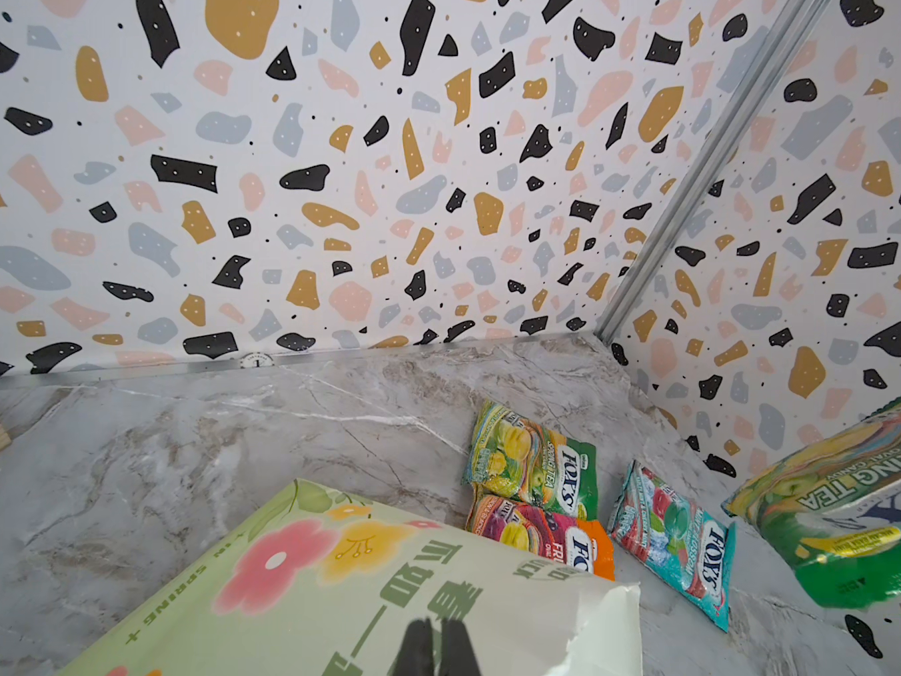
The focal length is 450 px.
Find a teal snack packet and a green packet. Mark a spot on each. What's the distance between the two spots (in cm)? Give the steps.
Teal snack packet: at (662, 528), depth: about 50.7 cm
Green packet: at (528, 464), depth: about 51.2 cm
Offset across the image: about 16.5 cm
Depth offset = 51.2 - 50.7 = 0.5 cm
Distance = sqrt(offset across the image^2 + depth offset^2) = sqrt(16.5^2 + 0.5^2) = 16.5 cm
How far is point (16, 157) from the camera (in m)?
0.344
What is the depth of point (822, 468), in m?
0.248
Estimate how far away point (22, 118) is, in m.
0.331
